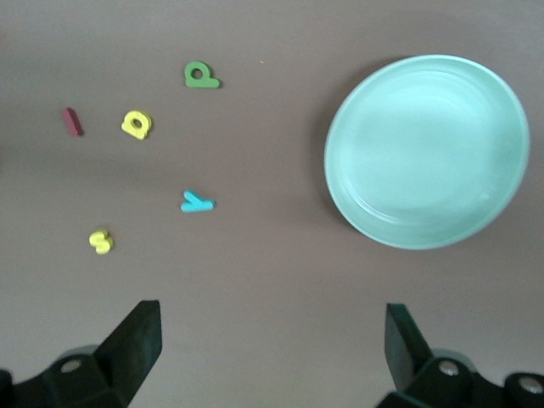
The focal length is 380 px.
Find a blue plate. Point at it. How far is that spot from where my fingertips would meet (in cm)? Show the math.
Where the fingertips would meet: at (276, 311), depth ≈ 16.4 cm
Blue plate: at (427, 145), depth ≈ 39.1 cm
Forward = object depth − fingertip depth = 39.1 − 16.4 = 22.7 cm
Right of the fingertips ≈ 14.0 cm
Down from the fingertips ≈ -8.7 cm
Total distance = √(forward² + right² + down²) = √(22.7² + 14.0² + (-8.7)²) = 28.1 cm
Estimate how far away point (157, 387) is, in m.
0.51
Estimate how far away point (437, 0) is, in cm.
35.0
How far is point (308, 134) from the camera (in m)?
0.39
